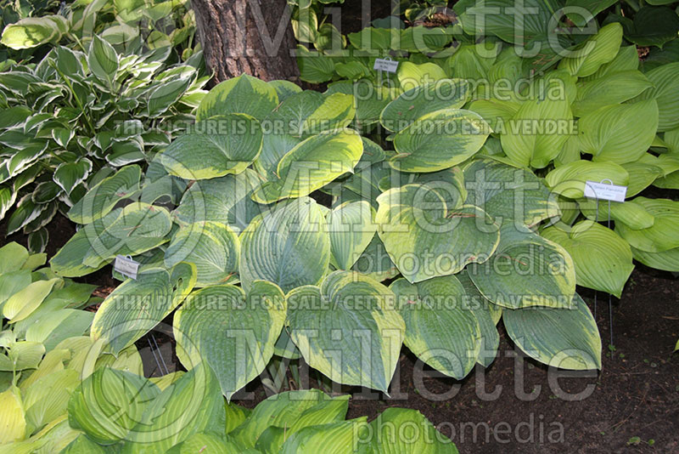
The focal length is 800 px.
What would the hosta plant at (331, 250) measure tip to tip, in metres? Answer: I'd guess 0.915 metres.
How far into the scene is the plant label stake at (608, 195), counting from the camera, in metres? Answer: 1.484 metres from the camera.
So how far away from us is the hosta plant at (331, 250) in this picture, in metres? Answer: I'd say 1.471 metres.
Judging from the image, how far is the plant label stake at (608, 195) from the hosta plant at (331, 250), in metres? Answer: Around 0.527 metres.
